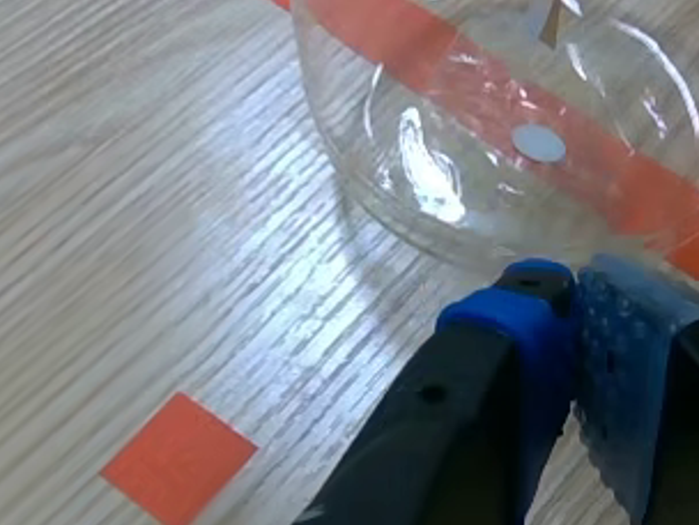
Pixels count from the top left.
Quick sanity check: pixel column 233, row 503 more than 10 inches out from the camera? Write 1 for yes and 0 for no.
0
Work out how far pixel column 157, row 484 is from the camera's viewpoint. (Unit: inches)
~6.6 inches
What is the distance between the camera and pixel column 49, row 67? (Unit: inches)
~8.7 inches
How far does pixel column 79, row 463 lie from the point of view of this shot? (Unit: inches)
~6.7 inches
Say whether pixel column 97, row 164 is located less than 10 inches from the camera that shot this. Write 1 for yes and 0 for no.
1
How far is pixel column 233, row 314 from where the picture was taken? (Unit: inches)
~7.2 inches
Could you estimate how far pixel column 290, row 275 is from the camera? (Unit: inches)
~7.3 inches
